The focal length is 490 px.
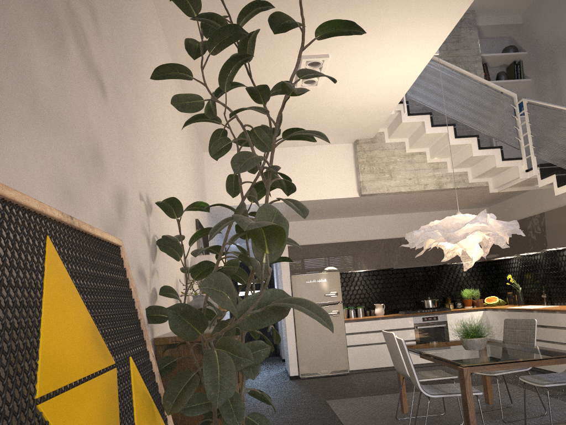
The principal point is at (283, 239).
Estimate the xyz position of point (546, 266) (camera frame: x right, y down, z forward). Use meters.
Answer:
(4.08, 0.42, 7.58)

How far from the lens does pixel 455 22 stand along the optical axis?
4201mm

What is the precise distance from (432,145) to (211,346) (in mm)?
6183

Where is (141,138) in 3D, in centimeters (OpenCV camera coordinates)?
(-80, -57, 279)

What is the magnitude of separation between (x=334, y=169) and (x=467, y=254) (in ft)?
9.53

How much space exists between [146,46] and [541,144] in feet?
16.0

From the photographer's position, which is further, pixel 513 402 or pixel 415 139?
pixel 415 139

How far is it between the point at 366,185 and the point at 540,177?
2224mm

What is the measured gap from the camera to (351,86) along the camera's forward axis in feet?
17.4

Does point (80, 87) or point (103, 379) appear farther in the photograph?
point (80, 87)

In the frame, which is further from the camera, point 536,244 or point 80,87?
point 536,244

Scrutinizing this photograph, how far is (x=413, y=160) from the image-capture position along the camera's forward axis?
7172 mm

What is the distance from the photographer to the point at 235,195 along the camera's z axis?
246 centimetres

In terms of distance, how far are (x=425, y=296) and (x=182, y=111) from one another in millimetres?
7793

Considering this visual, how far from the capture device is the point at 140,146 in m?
2.72

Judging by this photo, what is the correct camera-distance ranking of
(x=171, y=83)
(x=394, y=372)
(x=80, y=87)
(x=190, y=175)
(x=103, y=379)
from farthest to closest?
1. (x=394, y=372)
2. (x=190, y=175)
3. (x=171, y=83)
4. (x=80, y=87)
5. (x=103, y=379)

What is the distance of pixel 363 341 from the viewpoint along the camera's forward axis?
27.1 feet

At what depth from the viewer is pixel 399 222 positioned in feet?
30.1

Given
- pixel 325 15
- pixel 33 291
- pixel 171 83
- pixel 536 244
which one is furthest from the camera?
pixel 536 244

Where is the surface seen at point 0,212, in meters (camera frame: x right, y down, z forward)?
(-0.57, -0.05, 0.99)

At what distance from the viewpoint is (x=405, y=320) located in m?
8.34

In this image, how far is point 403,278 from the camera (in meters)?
9.02

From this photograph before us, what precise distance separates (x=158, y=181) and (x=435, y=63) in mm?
4678
